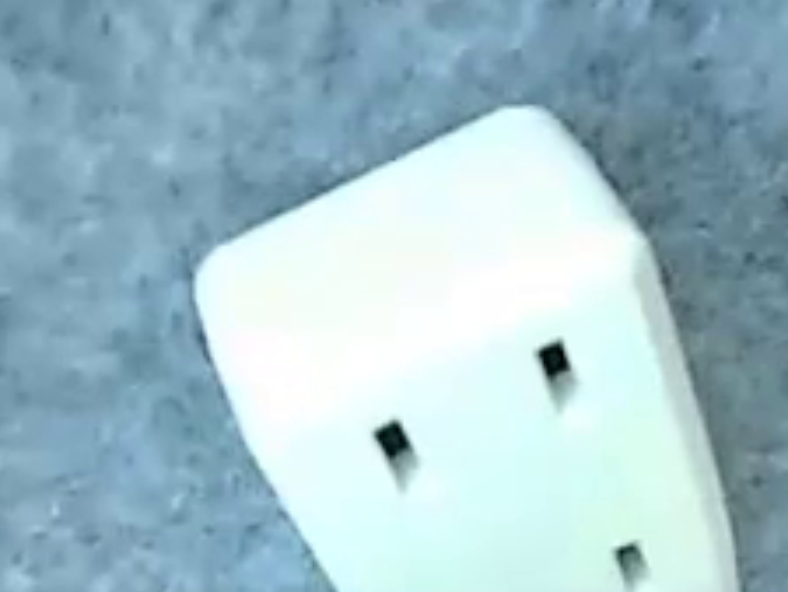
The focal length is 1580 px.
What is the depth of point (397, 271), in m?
0.11
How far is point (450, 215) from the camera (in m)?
0.11
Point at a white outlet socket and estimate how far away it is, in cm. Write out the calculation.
Pixel: (460, 425)
Edge pixels: (304, 534), (677, 347)
Span in pixels = sqrt((677 - 304)^2 + (534 - 347)^2) = 417 px
Actual span ≈ 3.0 cm
Distance = focal length * actual span / span in pixels = 1580 * 3.0 / 417 = 11.4 cm
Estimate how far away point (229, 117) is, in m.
0.12
